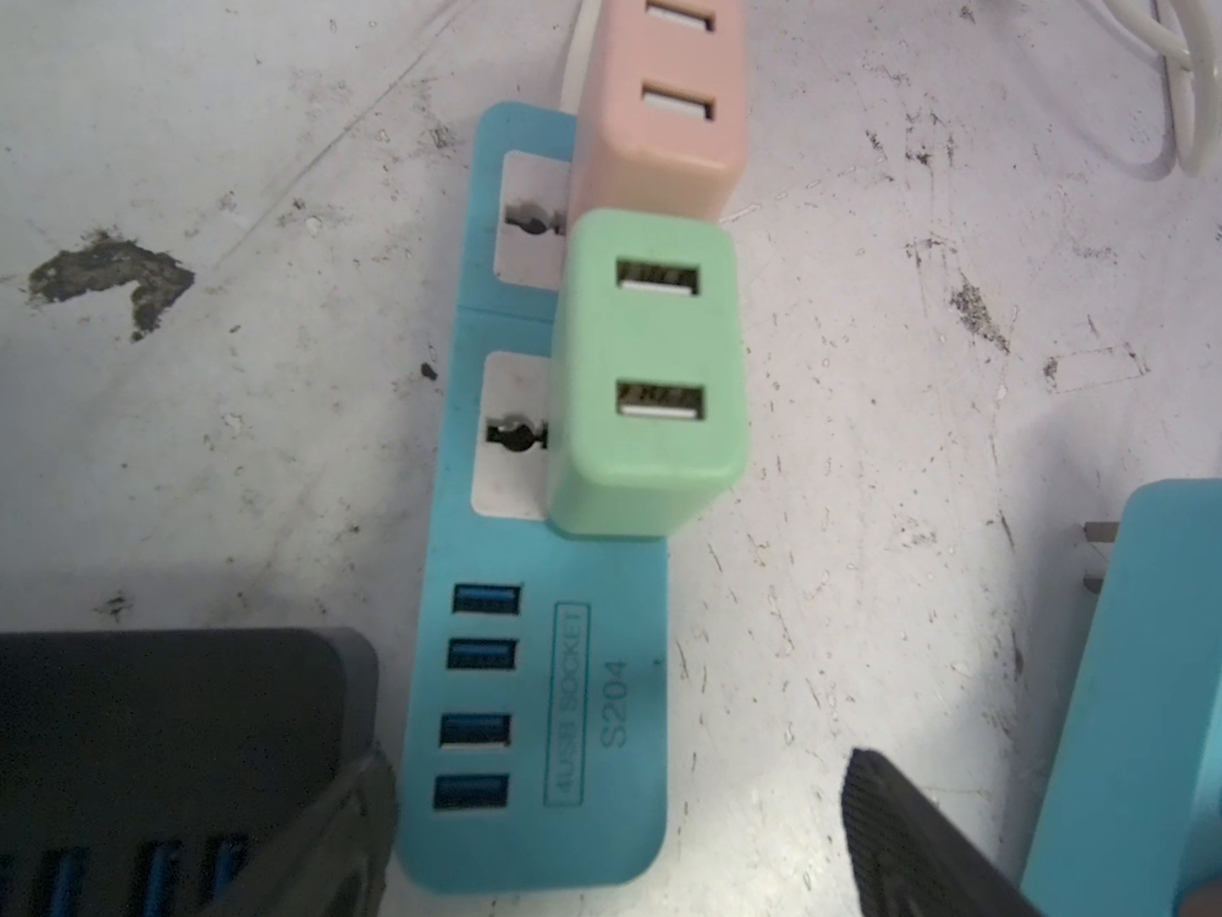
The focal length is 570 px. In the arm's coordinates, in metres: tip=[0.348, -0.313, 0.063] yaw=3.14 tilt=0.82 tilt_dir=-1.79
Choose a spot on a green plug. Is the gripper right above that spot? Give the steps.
Green plug: at (650, 419)
Where the gripper would land: (606, 776)
Gap right in the picture ≈ -0.003 m
Gap up in the picture ≈ 0.048 m
Picture right, in the arm's axes = (cos(yaw), sin(yaw)) = (cos(3.14), sin(3.14)) = (-1.000, 0.002)
Picture up, in the arm's axes = (-sin(yaw), cos(yaw)) = (-0.002, -1.000)
Move = gap right × picture right + gap up × picture up = -0.003 × (-1.000, 0.002) + 0.048 × (-0.002, -1.000) = (0.003, -0.048) m
Goal = tip + move = (0.348, -0.313) + (0.003, -0.048) = (0.351, -0.361) m
Distance to move = √(0.003² + (-0.048)²) = 0.048 m
Lined up (within 0.02 m)? 0.048 ≥ 0.02, so no
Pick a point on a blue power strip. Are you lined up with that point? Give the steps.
Blue power strip: at (531, 782)
Where the gripper would land: (606, 776)
Gap right in the picture ≈ -0.013 m
Gap up in the picture ≈ 0.000 m
Picture right, in the arm's axes = (cos(yaw), sin(yaw)) = (cos(3.14), sin(3.14)) = (-1.000, 0.002)
Picture up, in the arm's axes = (-sin(yaw), cos(yaw)) = (-0.002, -1.000)
Move = gap right × picture right + gap up × picture up = -0.013 × (-1.000, 0.002) + 0.000 × (-0.002, -1.000) = (0.013, 0.000) m
Goal = tip + move = (0.348, -0.313) + (0.013, 0.000) = (0.361, -0.313) m
Distance to move = √(0.013² + 0.000²) = 0.013 m
Lined up (within 0.02 m)? 0.013 < 0.02, so yes
